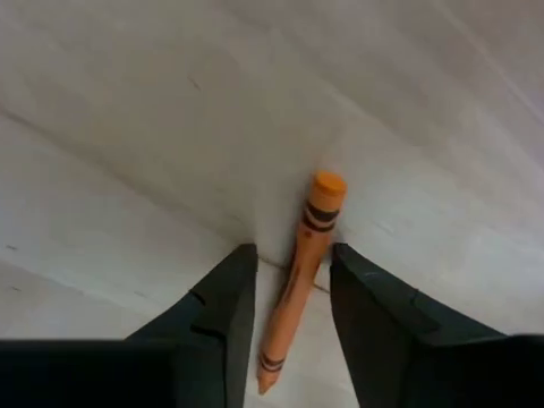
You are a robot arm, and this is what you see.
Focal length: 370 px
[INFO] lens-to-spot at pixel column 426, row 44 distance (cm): 8.2
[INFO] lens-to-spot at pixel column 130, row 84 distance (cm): 8.1
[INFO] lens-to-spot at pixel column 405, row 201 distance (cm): 10.4
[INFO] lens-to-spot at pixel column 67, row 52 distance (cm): 7.6
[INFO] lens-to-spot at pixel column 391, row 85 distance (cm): 8.6
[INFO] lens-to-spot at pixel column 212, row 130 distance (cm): 8.9
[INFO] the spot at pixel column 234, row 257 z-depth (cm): 9.3
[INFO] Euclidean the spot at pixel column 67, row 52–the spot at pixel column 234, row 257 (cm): 5.9
